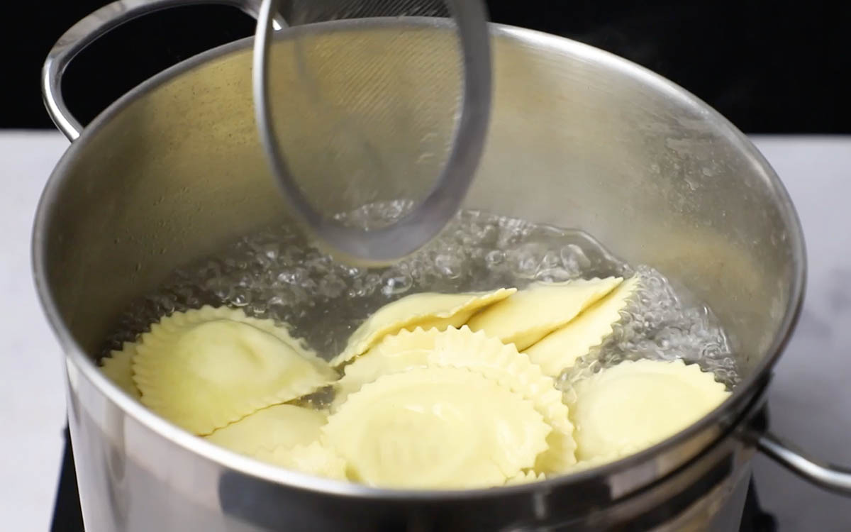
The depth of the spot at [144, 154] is 0.555m.
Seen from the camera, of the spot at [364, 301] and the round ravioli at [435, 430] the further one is the spot at [364, 301].
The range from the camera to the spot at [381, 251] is 0.544m.
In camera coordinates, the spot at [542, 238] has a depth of 0.625m.
